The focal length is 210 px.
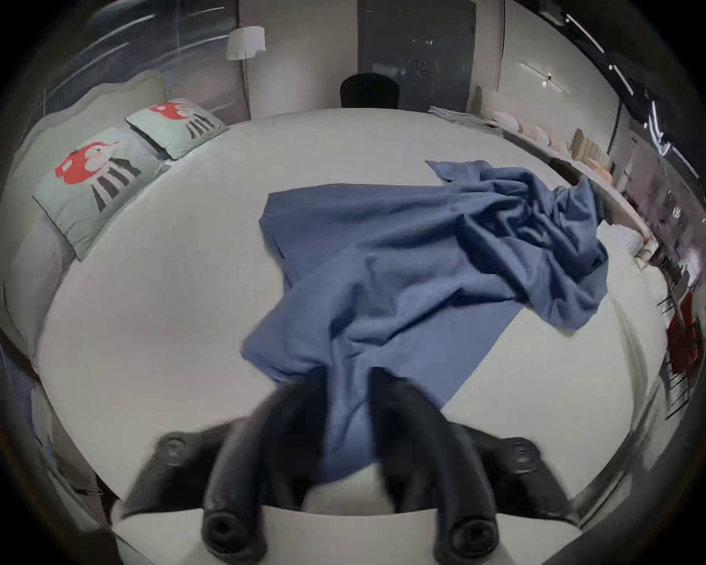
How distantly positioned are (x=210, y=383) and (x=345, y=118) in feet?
2.82

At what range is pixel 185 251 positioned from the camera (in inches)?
7.14

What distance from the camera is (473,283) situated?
13.9cm

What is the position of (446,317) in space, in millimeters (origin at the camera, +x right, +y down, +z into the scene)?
(63, 25, 133)

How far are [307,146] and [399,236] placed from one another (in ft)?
1.15

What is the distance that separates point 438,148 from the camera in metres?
0.39

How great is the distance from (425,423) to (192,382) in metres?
0.15

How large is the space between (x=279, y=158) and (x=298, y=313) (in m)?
0.34

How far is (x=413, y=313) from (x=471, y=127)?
108.5cm

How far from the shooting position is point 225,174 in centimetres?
30.8

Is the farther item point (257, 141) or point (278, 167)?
point (257, 141)

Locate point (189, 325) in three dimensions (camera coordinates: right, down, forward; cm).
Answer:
(-13.1, 3.5, 13.1)

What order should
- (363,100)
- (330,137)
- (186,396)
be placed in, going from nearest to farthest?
(186,396) < (330,137) < (363,100)

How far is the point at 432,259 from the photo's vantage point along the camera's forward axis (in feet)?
0.52

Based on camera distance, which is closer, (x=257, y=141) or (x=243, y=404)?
(x=243, y=404)

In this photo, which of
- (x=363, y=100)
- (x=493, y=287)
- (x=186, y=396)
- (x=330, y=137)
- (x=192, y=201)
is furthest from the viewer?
(x=363, y=100)

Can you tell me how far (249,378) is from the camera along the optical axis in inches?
4.38

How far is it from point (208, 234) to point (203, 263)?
0.161 feet

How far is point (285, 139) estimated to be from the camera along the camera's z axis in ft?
1.42

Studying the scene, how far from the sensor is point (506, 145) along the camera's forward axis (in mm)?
594

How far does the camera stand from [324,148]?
36.0 cm

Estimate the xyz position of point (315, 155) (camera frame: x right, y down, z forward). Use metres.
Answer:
(-0.069, -0.228, 0.330)

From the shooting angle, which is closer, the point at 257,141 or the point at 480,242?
the point at 480,242
